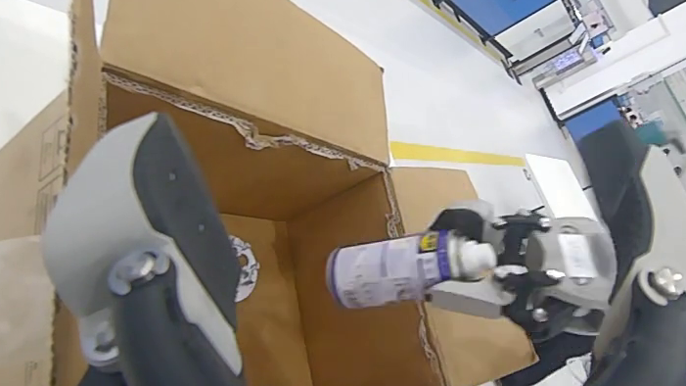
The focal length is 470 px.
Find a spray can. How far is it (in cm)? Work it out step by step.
Location: (393, 268)
Opposite edges: (328, 283), (495, 253)
Size in the image = √((495 - 328)² + (283 - 253)²) = 170 px
Actual size ≈ 11.2 cm
Distance = focal length × actual size / size in the image = 470 × 11.2 / 170 = 31.0 cm
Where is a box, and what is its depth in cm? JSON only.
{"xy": [276, 104], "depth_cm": 38.3}
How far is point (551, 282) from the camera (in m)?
0.282
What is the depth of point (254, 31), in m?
0.381
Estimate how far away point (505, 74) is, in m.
5.541
